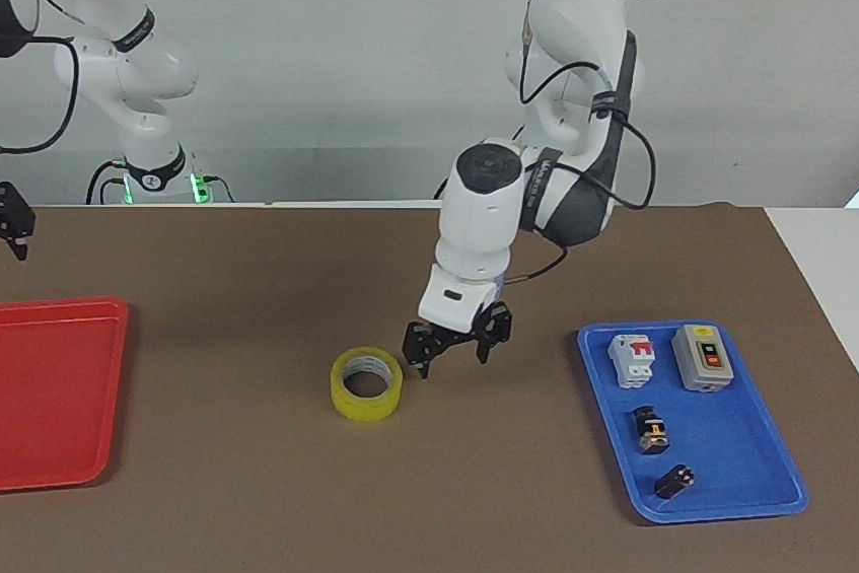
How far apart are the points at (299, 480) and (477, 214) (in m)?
0.48
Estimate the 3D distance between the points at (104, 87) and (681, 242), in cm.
111.3
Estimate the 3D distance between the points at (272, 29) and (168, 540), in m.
1.28
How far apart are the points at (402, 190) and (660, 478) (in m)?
1.35
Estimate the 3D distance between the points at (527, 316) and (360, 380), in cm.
32.6
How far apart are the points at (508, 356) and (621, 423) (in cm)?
20.1
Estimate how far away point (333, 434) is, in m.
0.95
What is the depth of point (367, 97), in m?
1.77
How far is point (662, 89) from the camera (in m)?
1.78
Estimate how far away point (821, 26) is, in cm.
165.4
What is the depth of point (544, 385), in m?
1.01
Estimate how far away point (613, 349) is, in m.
1.03
